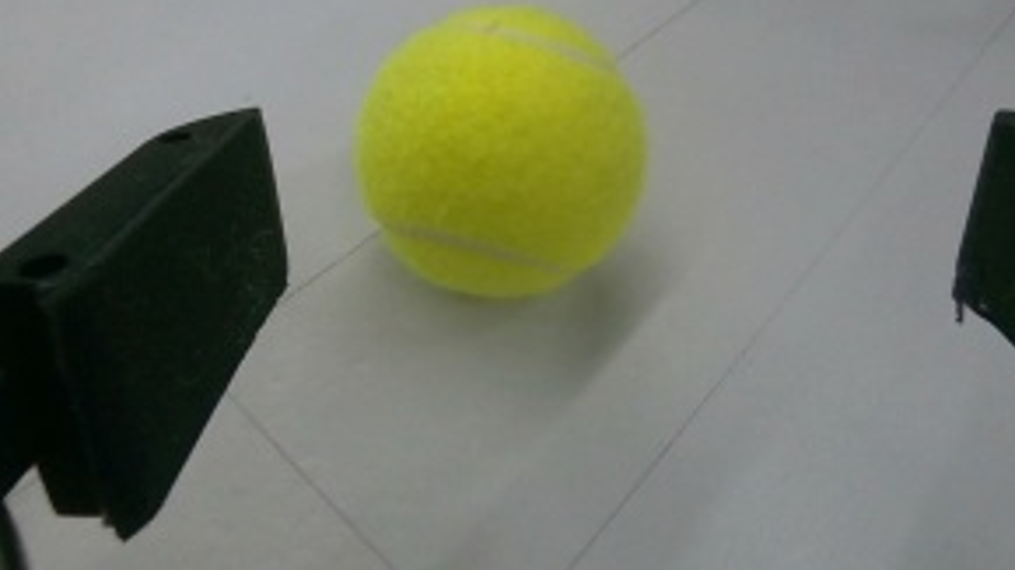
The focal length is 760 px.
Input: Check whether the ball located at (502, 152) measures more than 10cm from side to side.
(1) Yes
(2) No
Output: (2) No
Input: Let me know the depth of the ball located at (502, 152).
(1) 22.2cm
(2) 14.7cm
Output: (2) 14.7cm
